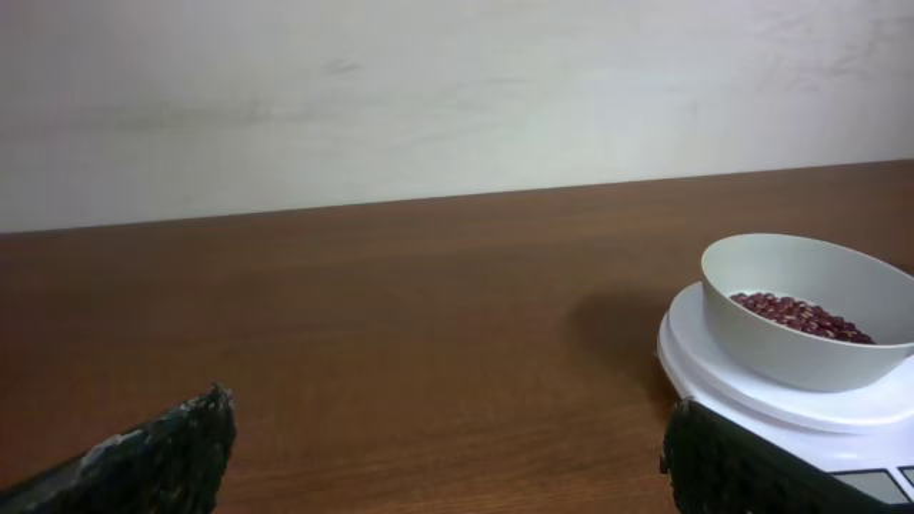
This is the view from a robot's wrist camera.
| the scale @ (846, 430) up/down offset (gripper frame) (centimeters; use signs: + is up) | -12 |
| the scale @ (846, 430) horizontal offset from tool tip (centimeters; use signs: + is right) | +22 |
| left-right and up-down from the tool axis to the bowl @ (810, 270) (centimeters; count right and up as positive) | +25, -8 |
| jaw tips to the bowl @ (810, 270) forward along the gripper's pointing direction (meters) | 0.21 |
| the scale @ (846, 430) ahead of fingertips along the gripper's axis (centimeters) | 12 |
